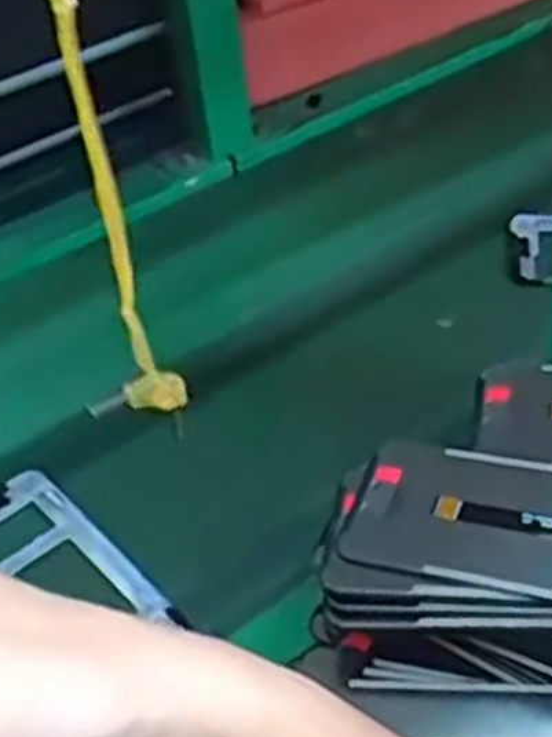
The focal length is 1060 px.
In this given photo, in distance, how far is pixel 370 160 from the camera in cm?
92.6

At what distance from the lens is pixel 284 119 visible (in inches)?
36.68

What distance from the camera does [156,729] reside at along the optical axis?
26.5 cm

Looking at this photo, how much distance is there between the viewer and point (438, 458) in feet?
1.72

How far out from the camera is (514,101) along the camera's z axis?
915 millimetres

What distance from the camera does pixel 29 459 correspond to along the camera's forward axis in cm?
73.0

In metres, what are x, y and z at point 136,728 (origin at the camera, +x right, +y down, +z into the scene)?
(-0.034, 0.089, 0.262)

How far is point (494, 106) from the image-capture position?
919 mm

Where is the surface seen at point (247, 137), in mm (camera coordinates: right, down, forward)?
(-21, -184, 866)

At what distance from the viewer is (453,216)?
2.648ft

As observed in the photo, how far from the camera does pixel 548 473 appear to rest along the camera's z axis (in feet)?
1.65

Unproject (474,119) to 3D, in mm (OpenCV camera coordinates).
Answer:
(173, -215, 921)
